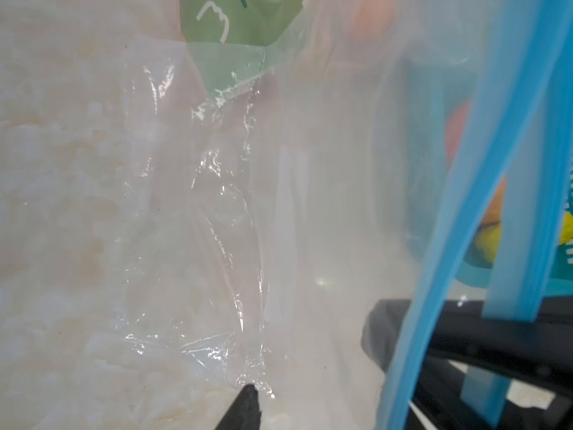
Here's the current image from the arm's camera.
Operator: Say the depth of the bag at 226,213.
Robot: Roughly 27.5 cm from the viewpoint.
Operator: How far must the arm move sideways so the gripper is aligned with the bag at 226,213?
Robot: Roughly 9.1 cm to the left.
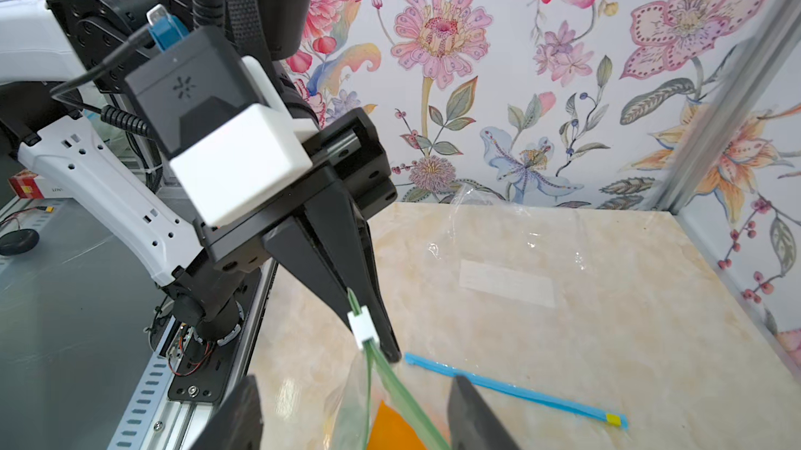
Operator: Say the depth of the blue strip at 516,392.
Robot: Roughly 45.2 cm from the viewpoint.
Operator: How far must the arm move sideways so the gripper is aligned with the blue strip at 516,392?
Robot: Roughly 19.2 cm to the right.
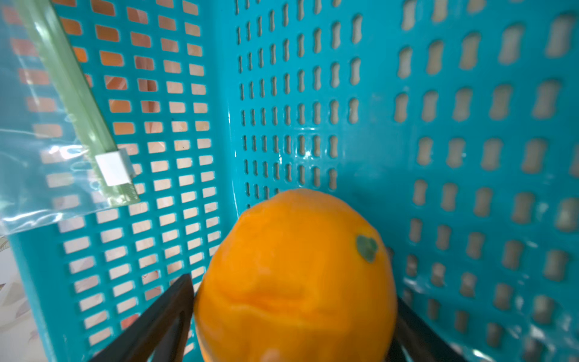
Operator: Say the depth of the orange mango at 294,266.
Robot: Roughly 6.2 cm from the viewpoint.
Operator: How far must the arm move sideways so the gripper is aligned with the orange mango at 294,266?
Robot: Roughly 0.3 cm to the right.
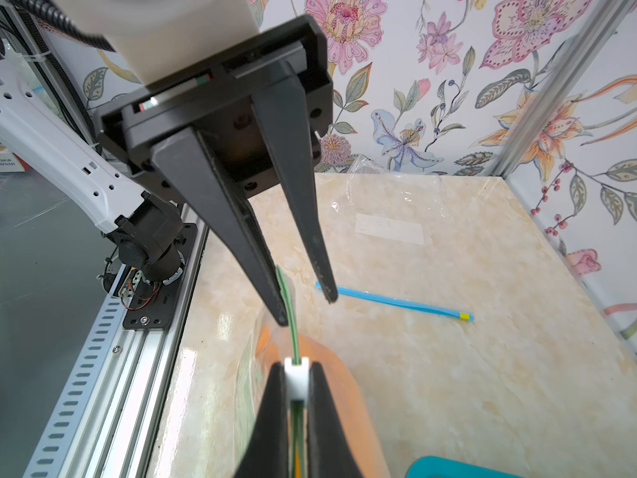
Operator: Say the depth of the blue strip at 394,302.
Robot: Roughly 45.2 cm from the viewpoint.
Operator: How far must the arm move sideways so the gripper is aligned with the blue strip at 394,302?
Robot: Roughly 15.0 cm to the right.
